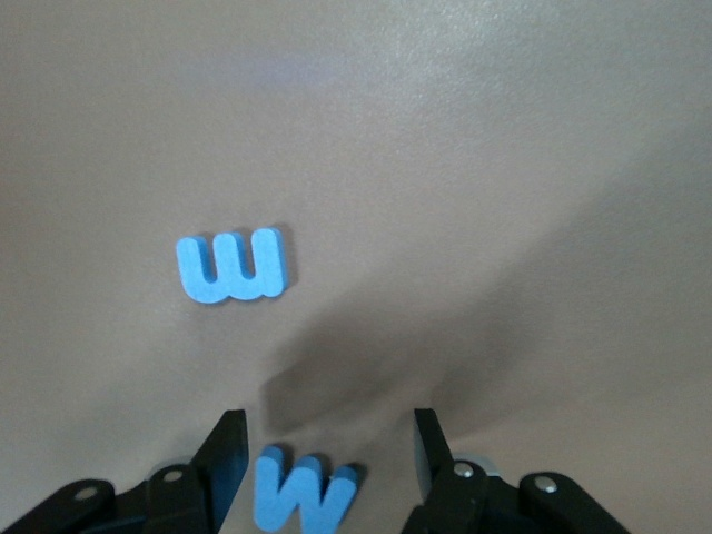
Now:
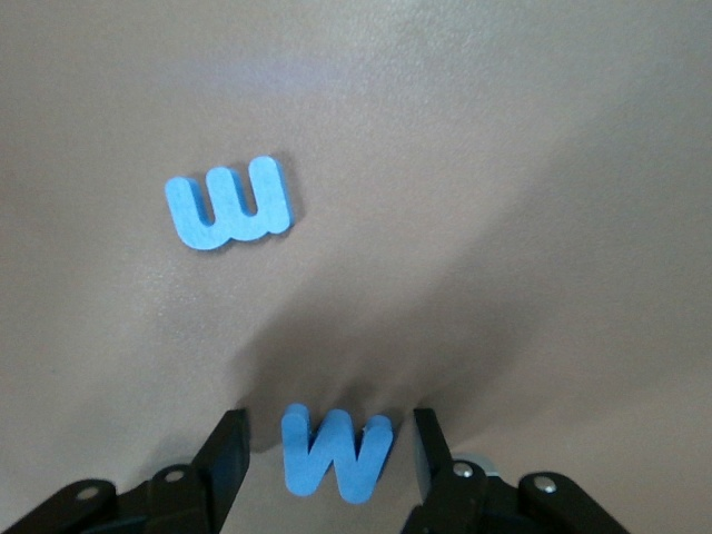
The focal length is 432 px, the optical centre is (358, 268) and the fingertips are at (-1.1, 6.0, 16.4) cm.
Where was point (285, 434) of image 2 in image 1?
[258, 475]
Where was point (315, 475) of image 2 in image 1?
[281, 515]
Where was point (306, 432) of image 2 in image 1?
[277, 475]
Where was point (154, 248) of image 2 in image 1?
[160, 293]
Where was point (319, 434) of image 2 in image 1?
[289, 479]
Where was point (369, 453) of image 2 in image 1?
[333, 501]
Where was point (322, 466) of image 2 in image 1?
[288, 508]
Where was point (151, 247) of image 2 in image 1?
[159, 292]
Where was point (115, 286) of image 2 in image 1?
[122, 323]
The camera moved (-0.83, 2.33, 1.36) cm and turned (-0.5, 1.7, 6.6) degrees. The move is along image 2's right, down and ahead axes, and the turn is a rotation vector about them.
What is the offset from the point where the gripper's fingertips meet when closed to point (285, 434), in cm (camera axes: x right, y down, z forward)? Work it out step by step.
Match in image 1: (258, 475)
Lens distortion: small
Corrected for the turn = (258, 475) rotated by (0.5, -1.7, -6.6) degrees = (269, 483)
Parallax in y = 483 - 434 = 49 px
Pixels from centre = 483 - 268 = 215 px
Depth = (focal length * move down - pixels from centre * move ahead) / parallax = (432 * 2.33 - 215 * 1.36) / 49 = (1006.56 - 292.4) / 49 = 714.16 / 49 = 14.6 cm
Right of the camera = (x - centre x) * depth / focal length = (285 - 358) * 14.6 / 432 = -2.5 cm
Down from the camera = (y - centre y) * depth / focal length = (434 - 268) * 14.6 / 432 = 5.6 cm
From the fingertips = (right, down, depth) - fingertips = (-2.5, 5.6, 14.6) - (-1.1, 6.0, 16.4) = (-1.4, -0.4, -1.8) cm
Would closing now pinch that exact spot? yes
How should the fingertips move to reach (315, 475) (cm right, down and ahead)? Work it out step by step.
Match in image 1: (281, 515)
Lens distortion: small
Corrected for the turn = (281, 515) rotated by (0.5, -1.7, -6.6) degrees = (297, 519)
Parallax in y = 519 - 475 = 44 px
Pixels from centre = 519 - 268 = 251 px
Depth = (focal length * move down - pixels from centre * move ahead) / parallax = (432 * 2.33 - 251 * 1.36) / 44 = (1006.56 - 341.36) / 44 = 665.2 / 44 = 15.1 cm
Right of the camera = (x - centre x) * depth / focal length = (315 - 358) * 15.1 / 432 = -1.5 cm
Down from the camera = (y - centre y) * depth / focal length = (475 - 268) * 15.1 / 432 = 7.2 cm
From the fingertips = (right, down, depth) - fingertips = (-1.5, 7.2, 15.1) - (-1.1, 6.0, 16.4) = (-0.4, 1.2, -1.3) cm
Would closing now pinch that exact spot? maybe
